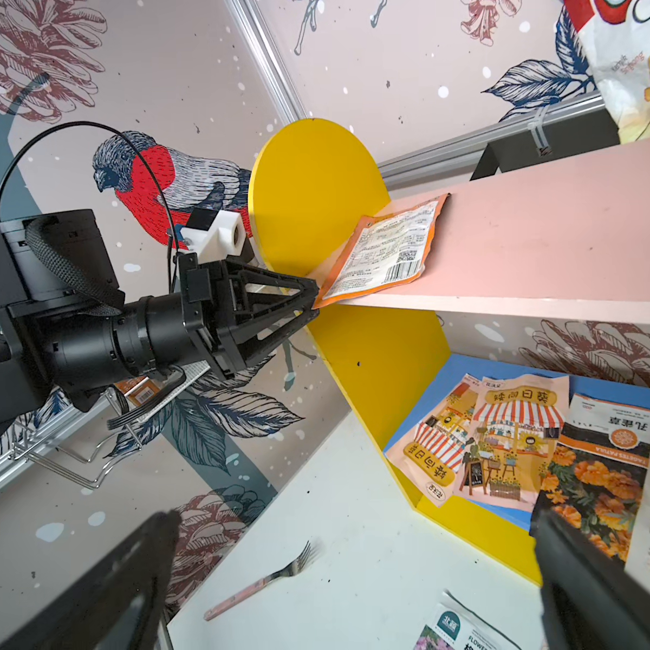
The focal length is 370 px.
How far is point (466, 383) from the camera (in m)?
0.54
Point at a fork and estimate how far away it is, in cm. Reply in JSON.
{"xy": [297, 565], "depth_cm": 60.8}
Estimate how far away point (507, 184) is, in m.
0.34
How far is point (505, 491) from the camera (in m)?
0.39
